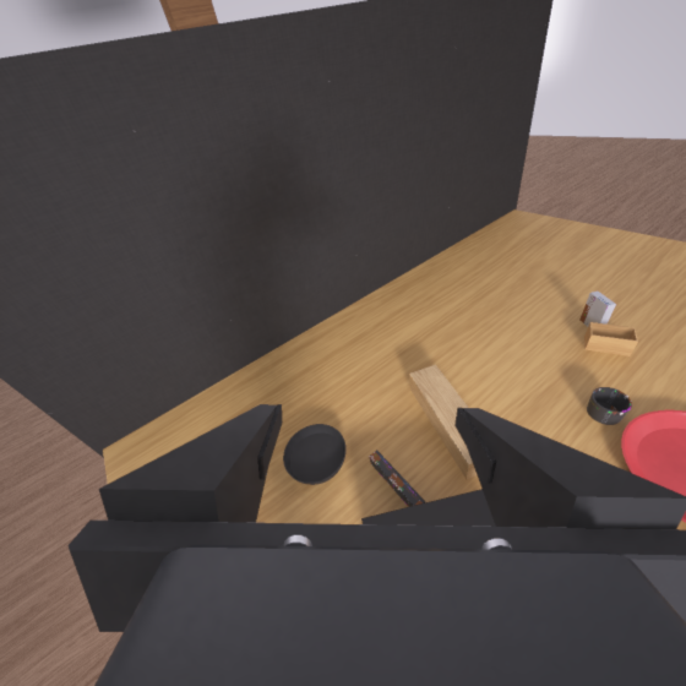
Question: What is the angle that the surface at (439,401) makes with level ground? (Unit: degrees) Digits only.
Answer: 0

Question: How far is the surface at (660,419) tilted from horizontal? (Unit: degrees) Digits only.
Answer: 38

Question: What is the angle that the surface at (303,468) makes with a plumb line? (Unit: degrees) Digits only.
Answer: 90

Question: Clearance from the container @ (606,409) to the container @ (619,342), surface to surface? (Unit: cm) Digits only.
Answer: 12.7

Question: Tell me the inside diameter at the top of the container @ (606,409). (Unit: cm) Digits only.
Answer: 4.6

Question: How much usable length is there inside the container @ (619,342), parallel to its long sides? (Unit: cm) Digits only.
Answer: 6.5

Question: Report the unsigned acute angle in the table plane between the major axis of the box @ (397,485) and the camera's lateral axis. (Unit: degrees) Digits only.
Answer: 55

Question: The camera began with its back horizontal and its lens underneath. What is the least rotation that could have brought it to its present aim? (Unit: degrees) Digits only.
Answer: 49

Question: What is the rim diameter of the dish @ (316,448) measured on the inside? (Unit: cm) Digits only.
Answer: 10.5

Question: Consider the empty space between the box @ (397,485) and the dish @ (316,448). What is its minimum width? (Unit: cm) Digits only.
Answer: 3.9

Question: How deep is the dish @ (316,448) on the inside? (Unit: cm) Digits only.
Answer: 1.8

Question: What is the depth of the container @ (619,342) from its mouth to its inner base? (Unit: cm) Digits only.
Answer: 3.5

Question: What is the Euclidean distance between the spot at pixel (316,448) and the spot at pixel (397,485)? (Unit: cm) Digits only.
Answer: 15.8

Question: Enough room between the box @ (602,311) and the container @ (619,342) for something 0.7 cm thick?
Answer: Yes.

